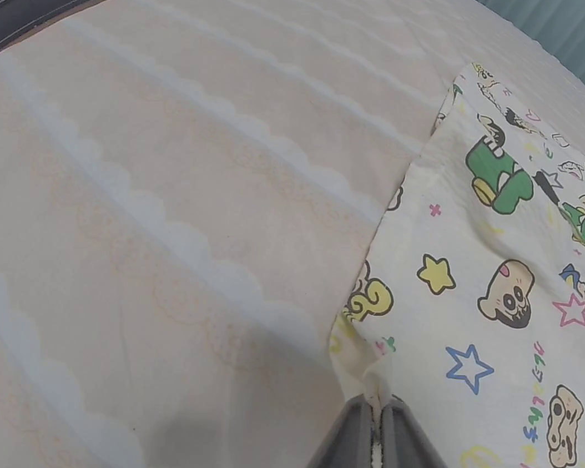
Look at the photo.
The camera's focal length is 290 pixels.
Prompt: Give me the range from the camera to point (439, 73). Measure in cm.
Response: ~26.6 centimetres

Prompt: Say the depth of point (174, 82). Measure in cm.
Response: ~19.0 centimetres

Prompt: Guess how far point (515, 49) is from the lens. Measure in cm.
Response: ~49.0 centimetres

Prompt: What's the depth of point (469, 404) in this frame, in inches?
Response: ~4.0 inches

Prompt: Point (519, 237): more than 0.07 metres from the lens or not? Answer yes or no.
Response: Yes

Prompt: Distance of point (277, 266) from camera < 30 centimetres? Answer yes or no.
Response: Yes

